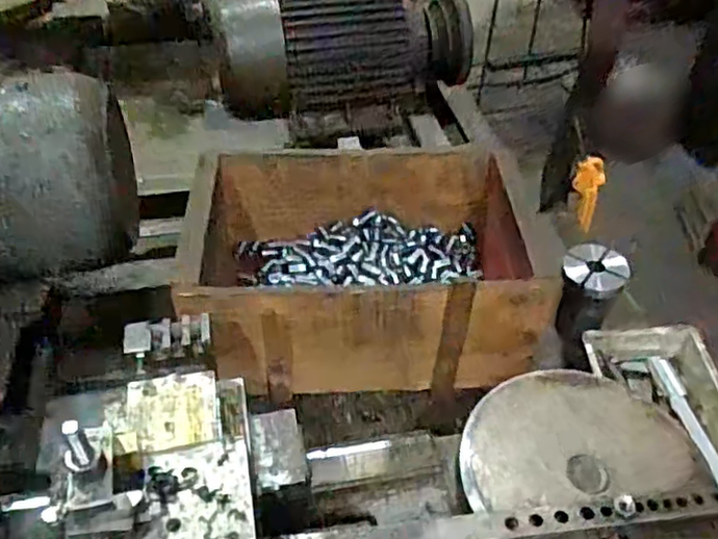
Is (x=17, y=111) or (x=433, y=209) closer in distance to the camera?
(x=17, y=111)

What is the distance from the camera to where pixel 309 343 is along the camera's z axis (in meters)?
0.668

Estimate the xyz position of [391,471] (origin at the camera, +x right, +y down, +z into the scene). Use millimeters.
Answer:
(26, 160, 540)

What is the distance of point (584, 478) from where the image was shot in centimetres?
50.9

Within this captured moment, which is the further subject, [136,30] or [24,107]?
[136,30]

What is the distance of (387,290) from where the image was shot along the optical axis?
0.634 m

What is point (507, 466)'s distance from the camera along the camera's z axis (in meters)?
0.515

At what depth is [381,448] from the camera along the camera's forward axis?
0.543 m

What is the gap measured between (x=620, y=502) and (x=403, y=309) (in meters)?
0.253

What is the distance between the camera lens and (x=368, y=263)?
2.638ft

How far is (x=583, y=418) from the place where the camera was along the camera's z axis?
1.799 ft

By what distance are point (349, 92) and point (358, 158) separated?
0.206 m

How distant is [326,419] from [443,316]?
0.170 metres

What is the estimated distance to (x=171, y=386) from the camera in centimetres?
54.1

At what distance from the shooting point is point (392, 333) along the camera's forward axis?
66.7 centimetres

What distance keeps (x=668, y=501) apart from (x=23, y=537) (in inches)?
18.92

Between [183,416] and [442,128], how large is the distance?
0.805 metres

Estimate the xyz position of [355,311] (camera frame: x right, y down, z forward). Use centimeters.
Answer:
(-0.3, 4.0, 64.3)

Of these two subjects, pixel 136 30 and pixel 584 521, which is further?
pixel 136 30

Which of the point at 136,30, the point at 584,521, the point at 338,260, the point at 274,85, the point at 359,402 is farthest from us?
the point at 136,30

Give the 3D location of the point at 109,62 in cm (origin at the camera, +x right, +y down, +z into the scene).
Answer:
(-42.5, -35.2, 116.7)

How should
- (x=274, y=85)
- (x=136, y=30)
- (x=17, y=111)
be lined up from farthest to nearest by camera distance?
1. (x=136, y=30)
2. (x=274, y=85)
3. (x=17, y=111)

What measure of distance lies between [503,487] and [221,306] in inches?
11.61
